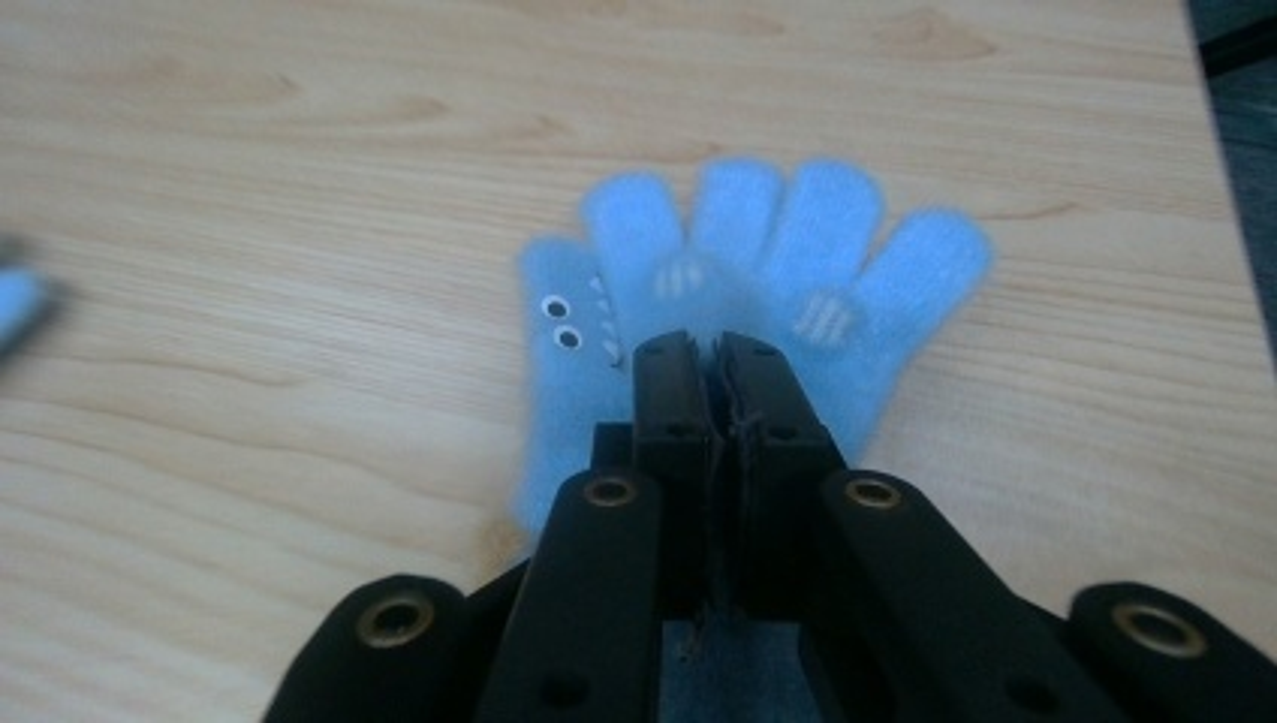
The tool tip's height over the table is 3.4 centimeters.
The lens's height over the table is 13.8 centimeters.
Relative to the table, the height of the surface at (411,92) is 0.0 centimeters.
